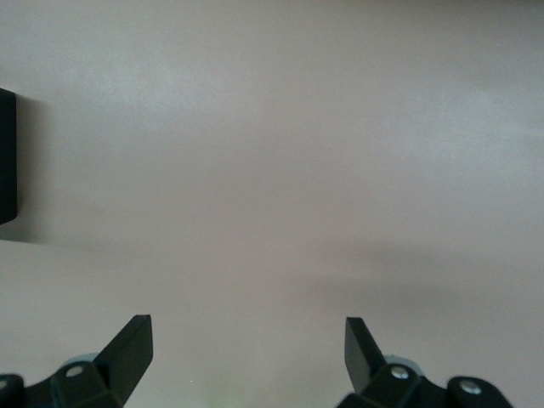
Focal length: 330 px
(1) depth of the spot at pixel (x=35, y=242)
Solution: 593 mm
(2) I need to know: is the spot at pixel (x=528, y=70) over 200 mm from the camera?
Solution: yes
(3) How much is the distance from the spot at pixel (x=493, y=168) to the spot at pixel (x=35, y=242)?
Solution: 829 mm
